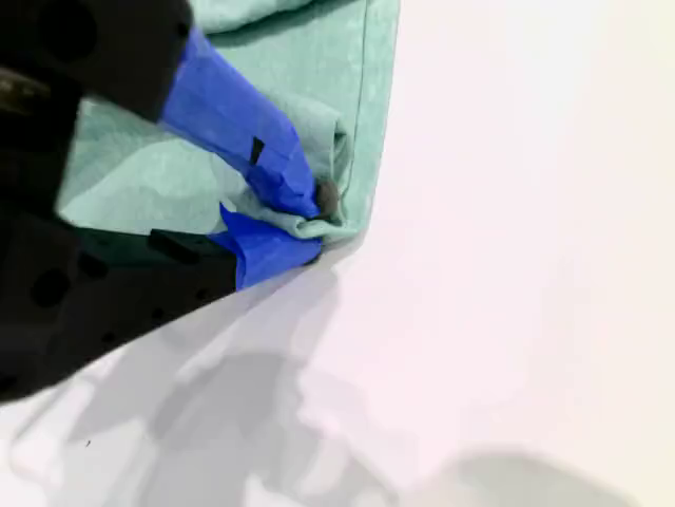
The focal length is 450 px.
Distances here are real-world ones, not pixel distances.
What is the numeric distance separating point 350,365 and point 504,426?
0.045 meters

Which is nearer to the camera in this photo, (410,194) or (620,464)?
(620,464)

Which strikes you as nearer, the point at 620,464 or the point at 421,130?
the point at 620,464

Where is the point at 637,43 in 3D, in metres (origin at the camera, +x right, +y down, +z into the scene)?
(0.074, -0.059, 0.125)

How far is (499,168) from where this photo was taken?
132mm

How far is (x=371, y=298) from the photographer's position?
5.40 inches

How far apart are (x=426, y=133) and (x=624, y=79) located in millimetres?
54

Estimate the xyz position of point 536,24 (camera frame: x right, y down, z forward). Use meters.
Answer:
(0.052, -0.072, 0.139)

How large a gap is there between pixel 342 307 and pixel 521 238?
0.188ft

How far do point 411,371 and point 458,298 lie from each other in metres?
0.026

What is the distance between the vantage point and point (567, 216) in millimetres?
121

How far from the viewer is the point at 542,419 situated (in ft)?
0.361

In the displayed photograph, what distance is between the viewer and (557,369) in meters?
0.112

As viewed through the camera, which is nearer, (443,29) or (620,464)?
(620,464)

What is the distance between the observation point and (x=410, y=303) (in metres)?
0.131

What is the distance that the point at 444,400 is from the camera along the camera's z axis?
120 mm

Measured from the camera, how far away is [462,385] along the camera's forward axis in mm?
120

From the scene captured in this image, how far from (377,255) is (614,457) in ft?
0.259

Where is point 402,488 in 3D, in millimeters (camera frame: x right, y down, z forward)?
(11, 69, 118)

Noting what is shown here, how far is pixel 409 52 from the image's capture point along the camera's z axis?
0.154 metres

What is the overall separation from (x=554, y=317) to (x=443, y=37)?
0.104m
